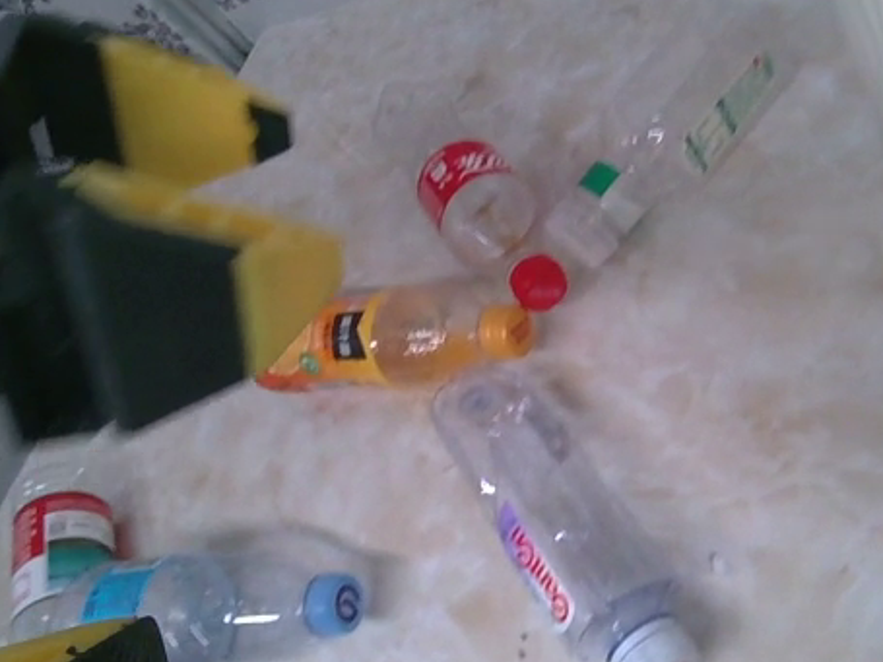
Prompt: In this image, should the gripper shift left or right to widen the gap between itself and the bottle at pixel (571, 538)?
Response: left

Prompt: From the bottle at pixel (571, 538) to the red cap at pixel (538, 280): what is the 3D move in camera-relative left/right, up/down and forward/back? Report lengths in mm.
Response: left 14; up 121; forward 83

